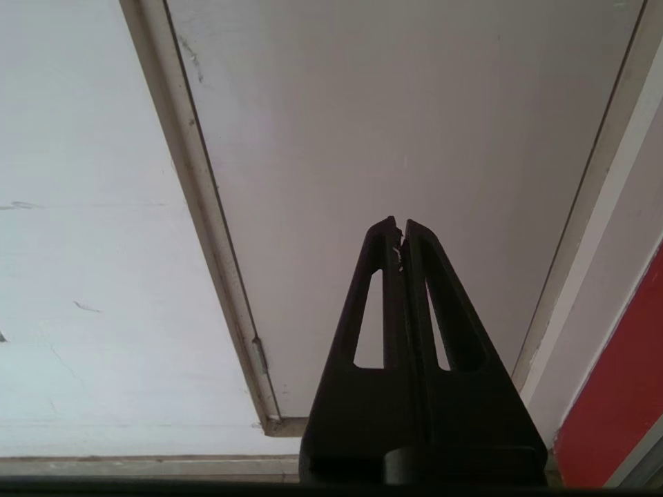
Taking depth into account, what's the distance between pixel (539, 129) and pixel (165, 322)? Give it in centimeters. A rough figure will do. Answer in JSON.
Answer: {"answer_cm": 64}
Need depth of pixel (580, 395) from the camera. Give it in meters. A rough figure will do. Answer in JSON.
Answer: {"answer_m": 0.84}
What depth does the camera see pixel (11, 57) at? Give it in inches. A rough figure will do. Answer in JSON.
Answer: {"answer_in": 20}
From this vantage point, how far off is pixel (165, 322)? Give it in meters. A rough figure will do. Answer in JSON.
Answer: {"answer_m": 0.77}
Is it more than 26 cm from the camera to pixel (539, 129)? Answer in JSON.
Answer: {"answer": true}
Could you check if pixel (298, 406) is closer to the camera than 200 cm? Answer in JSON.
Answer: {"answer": true}
